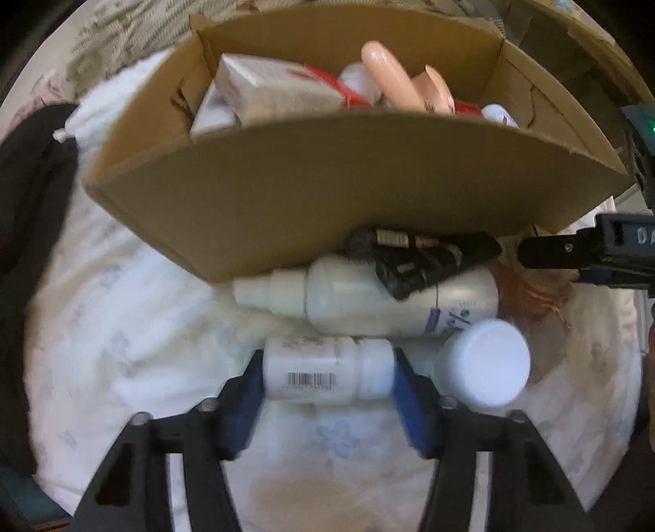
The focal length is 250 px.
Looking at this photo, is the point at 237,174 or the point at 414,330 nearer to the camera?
the point at 237,174

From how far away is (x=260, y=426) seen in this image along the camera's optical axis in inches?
4.58

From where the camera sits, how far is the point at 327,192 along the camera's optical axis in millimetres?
79

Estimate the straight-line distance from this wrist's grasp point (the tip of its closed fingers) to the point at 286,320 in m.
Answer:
0.029

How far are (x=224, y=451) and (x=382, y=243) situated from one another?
0.098m

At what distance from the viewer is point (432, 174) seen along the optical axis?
0.075 m

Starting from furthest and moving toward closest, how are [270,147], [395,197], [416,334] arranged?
[416,334]
[395,197]
[270,147]

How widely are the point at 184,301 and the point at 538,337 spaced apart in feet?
0.728

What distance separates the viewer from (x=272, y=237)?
10.0 centimetres

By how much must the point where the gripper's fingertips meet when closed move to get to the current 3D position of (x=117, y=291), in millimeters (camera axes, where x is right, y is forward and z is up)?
(-151, 5, 35)

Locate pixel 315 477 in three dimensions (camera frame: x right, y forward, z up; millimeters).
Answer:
(-7, 108, -99)

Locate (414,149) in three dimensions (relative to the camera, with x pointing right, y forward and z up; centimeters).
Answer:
(2.5, 6.3, 4.1)

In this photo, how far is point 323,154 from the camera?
6.2 centimetres

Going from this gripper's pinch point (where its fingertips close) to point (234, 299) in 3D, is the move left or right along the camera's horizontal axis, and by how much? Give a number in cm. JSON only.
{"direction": "left", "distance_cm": 5.1}

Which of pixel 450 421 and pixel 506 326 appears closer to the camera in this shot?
pixel 450 421

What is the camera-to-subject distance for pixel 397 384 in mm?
101

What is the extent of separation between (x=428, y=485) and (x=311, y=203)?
0.150m

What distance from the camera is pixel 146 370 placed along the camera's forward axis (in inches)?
4.83

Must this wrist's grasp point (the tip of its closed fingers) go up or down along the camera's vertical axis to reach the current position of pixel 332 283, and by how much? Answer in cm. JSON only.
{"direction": "up", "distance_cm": 3.8}

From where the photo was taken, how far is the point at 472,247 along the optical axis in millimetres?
114

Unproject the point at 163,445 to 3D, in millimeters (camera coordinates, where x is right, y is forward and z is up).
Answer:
(-56, 60, -52)

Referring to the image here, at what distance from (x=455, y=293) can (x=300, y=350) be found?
0.247 feet

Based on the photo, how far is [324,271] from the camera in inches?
4.45

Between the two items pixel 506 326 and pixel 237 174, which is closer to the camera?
pixel 237 174

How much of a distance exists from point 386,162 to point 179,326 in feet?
0.442

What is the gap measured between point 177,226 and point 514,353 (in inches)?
5.68

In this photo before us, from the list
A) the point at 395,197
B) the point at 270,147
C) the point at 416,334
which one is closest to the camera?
the point at 270,147
